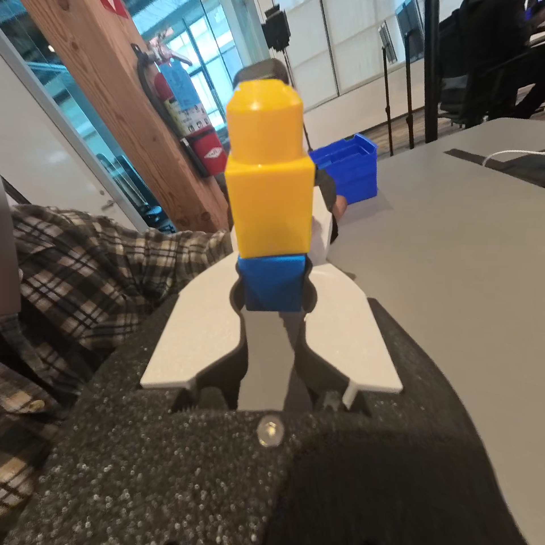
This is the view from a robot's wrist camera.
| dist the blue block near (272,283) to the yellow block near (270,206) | 1.6 inches. |
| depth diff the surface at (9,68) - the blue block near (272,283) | 57.3 inches. |
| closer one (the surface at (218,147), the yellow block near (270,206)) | The yellow block near (270,206). |
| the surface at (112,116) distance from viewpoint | 26.9 inches. |
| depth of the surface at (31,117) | 64.1 inches. |
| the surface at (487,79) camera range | 63.5 inches. |
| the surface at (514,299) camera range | 8.9 inches. |
